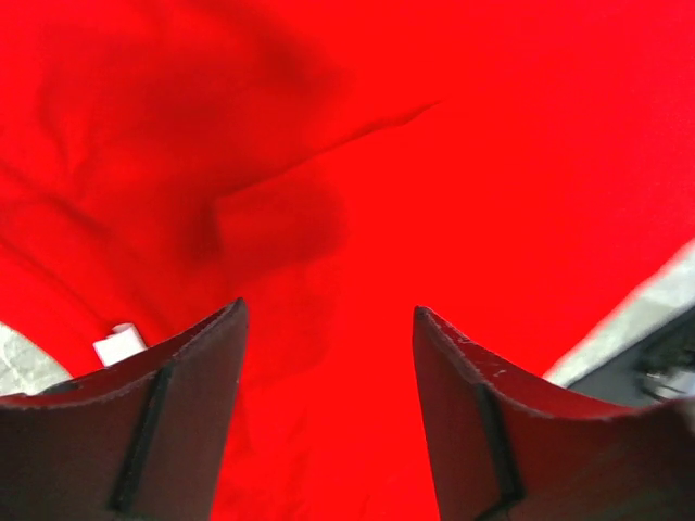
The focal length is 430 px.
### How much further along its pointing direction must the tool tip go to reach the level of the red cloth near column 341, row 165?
about 3.7 in

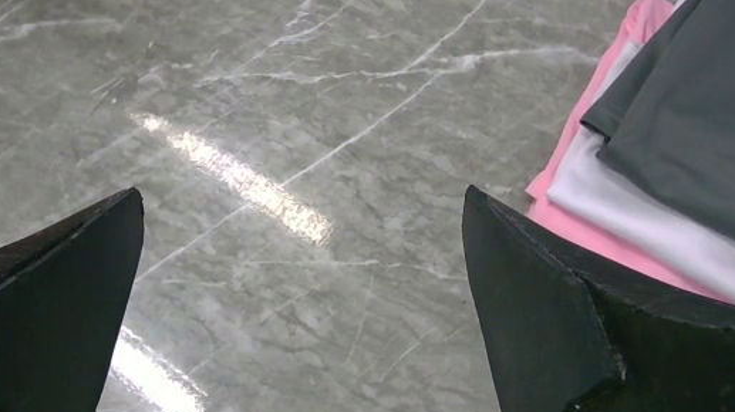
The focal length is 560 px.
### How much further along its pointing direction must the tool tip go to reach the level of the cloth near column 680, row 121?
about 5.5 in

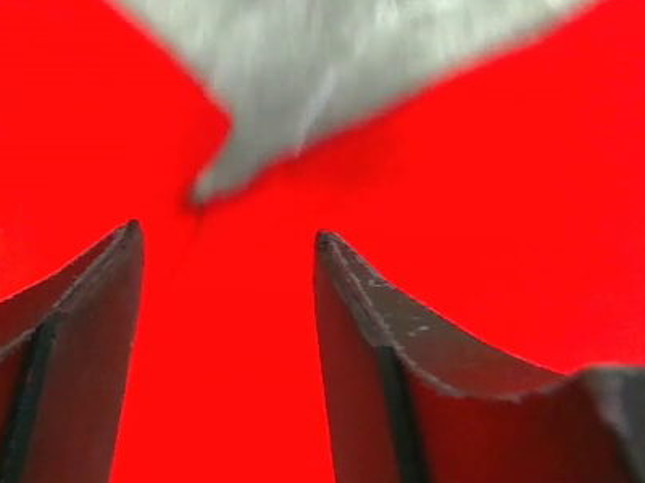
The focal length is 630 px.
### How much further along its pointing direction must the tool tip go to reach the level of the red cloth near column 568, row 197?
about 2.2 in

